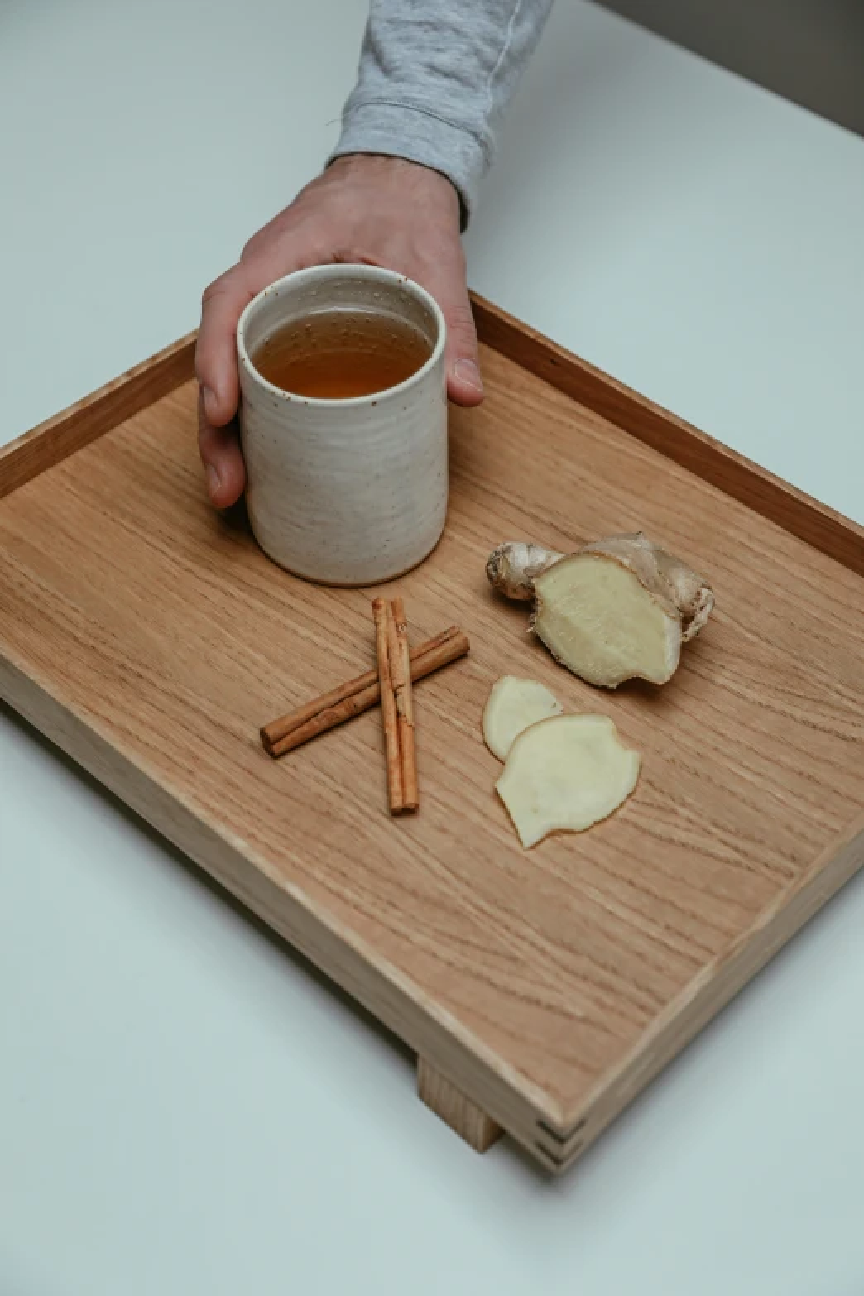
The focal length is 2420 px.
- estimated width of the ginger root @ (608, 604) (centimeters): 5.4
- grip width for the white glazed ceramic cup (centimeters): 7.4
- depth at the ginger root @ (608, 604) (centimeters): 87.6
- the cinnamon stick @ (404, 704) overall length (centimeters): 7.6
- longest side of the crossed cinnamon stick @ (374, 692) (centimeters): 7.8
